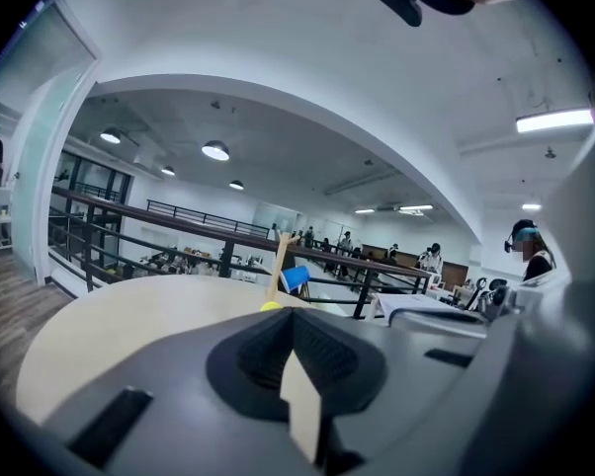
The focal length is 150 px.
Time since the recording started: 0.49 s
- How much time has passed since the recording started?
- 0.49 s have passed since the recording started.
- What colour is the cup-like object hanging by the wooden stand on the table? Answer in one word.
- Blue
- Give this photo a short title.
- Tabletop beside an indoor balcony railing
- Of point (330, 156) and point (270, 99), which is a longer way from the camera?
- point (330, 156)
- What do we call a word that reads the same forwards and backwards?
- A word that reads the same in both directions is called a palindrome.
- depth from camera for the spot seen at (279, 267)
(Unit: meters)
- 0.42 m
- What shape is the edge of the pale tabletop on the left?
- The edge of the tabletop is curved and rounded.
